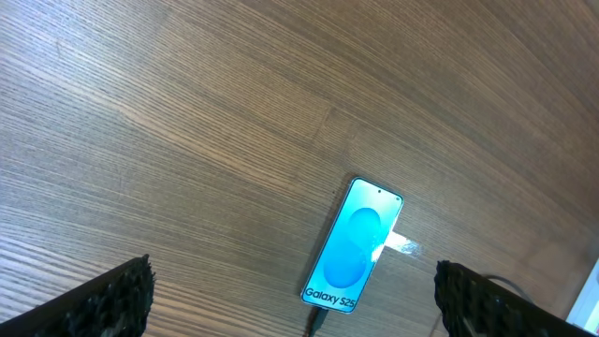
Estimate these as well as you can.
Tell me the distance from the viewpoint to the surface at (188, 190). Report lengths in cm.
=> 27.5 cm
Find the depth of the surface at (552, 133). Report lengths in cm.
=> 41.3 cm
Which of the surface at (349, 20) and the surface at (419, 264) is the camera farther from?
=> the surface at (419, 264)
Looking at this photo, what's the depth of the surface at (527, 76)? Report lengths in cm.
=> 38.3 cm
